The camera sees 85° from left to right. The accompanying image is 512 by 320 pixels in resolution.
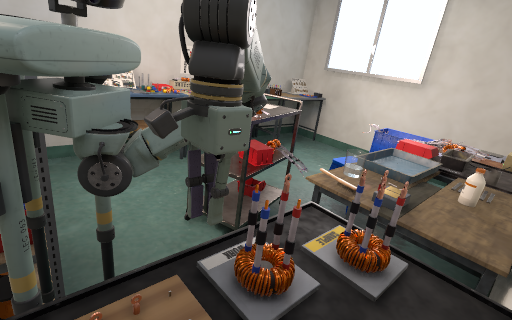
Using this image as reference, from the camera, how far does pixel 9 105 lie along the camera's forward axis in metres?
0.534

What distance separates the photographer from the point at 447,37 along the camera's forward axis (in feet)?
12.036

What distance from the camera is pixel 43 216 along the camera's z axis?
0.920 meters

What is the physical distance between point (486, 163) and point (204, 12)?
9.596 feet

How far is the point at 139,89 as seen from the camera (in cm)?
301.6

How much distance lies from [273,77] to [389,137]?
8.279ft

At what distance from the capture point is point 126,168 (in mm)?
626

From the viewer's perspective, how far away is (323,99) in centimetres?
506.3

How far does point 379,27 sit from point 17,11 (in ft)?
14.543

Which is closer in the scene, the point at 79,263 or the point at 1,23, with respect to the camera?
the point at 1,23

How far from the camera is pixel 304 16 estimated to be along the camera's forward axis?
4.922 meters

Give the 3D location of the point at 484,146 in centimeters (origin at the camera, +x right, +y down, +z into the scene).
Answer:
(289.7, -17.1, 354.0)

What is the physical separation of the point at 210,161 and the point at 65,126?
13.16 inches

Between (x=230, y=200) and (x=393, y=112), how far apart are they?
3.184 metres

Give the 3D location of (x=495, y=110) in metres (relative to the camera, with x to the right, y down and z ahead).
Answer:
(2.930, -0.606, 3.415)

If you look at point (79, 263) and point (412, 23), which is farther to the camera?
point (412, 23)

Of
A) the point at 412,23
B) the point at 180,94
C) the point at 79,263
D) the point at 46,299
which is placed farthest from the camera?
the point at 412,23

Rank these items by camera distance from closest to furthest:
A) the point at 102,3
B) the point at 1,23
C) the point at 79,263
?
the point at 1,23
the point at 102,3
the point at 79,263

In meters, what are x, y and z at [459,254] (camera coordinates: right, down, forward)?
(0.773, 0.359, 1.060)

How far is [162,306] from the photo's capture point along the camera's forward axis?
1.338 ft

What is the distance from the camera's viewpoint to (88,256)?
1.792m

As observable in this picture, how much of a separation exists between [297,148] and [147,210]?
2937mm

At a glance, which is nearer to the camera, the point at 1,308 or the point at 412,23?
the point at 1,308
